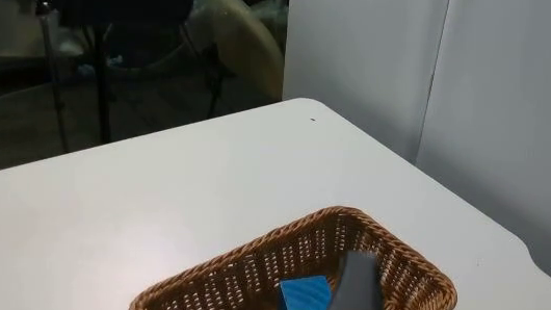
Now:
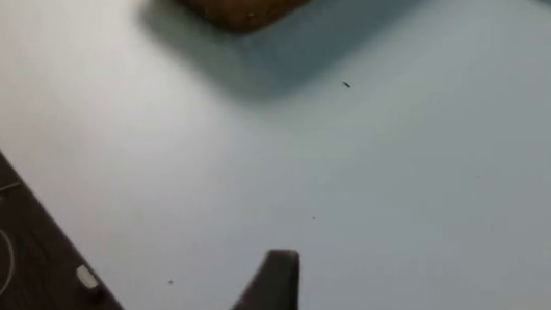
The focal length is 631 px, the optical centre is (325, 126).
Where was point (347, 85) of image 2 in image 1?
out of view
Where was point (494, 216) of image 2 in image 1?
out of view
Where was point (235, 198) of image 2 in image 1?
out of view
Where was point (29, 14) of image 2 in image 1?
out of view
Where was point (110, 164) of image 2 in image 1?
out of view
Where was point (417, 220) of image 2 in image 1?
out of view
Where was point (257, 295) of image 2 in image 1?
on the gripper
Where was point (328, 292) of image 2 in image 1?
out of view
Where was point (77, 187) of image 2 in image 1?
out of view
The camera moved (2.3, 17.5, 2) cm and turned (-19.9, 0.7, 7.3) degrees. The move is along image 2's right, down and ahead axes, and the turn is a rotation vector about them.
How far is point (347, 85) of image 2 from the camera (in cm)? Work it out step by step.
Same point in image 1: out of view, so can't triangulate
Depth by eye ≈ 55.0 cm
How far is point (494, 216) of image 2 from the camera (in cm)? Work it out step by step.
Same point in image 1: out of view, so can't triangulate
Depth by eye ≈ 46.2 cm
